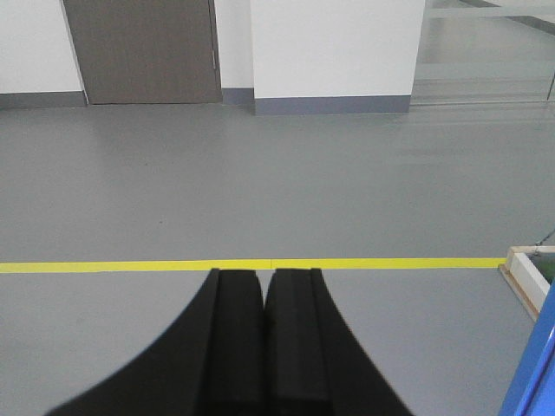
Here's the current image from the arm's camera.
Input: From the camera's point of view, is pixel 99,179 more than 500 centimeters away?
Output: No.
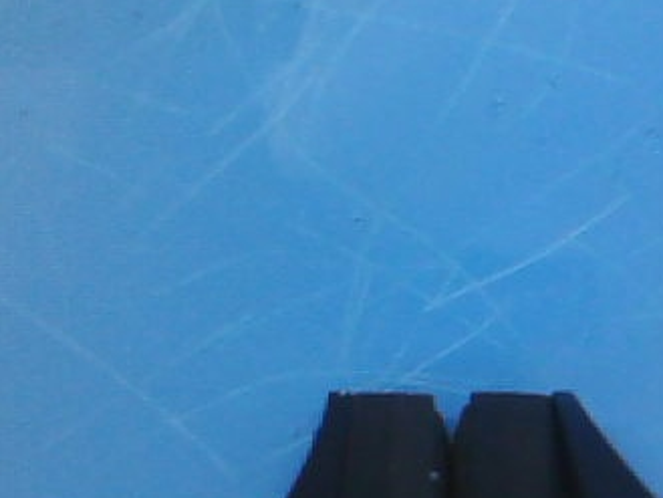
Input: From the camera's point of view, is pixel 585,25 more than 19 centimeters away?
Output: No.
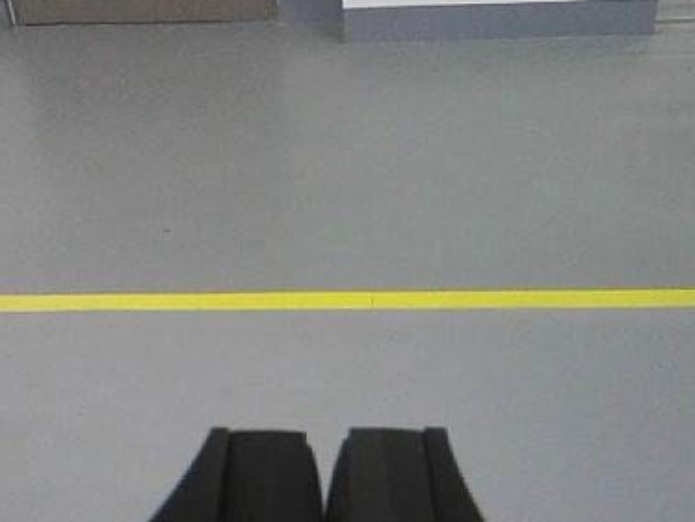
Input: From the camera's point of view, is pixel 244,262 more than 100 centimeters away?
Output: Yes.
